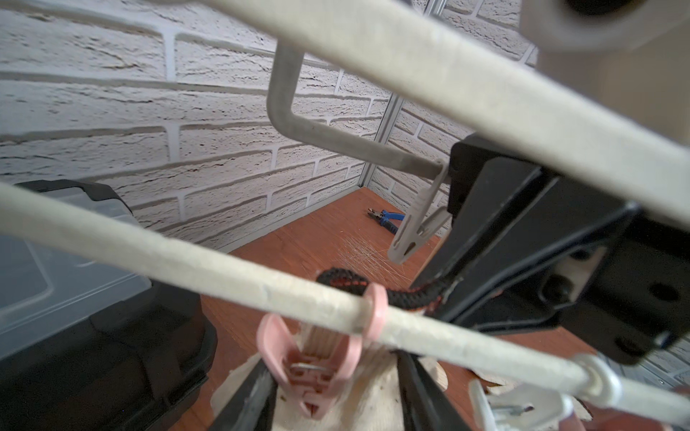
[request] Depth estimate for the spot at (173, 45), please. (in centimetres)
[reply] 25.6
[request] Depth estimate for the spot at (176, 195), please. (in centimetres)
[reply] 34.4
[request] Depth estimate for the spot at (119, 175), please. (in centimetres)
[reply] 27.7
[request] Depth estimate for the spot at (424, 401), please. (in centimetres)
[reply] 6.7
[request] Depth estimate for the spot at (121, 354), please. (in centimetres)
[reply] 14.9
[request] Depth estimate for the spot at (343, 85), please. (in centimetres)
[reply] 51.1
